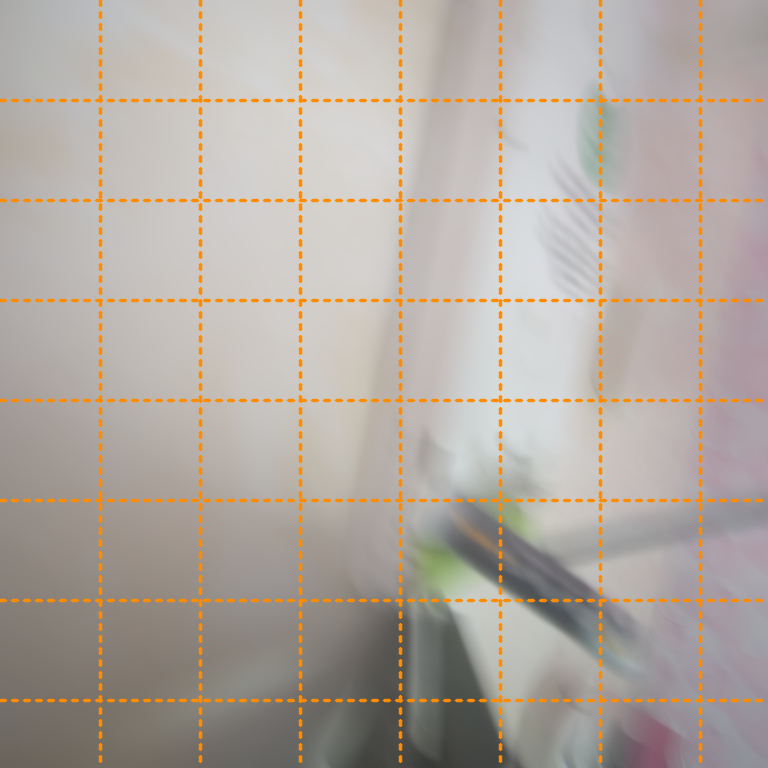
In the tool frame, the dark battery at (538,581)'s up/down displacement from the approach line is 2 cm up.
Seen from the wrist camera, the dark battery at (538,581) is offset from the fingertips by 2 cm right.
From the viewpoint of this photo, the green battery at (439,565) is 8 cm away.
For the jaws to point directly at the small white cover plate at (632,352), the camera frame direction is up.
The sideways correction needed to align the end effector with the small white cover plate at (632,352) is 9 cm right.
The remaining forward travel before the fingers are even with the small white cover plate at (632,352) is 10 cm.
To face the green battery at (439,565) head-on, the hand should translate 0 cm right and 2 cm up.
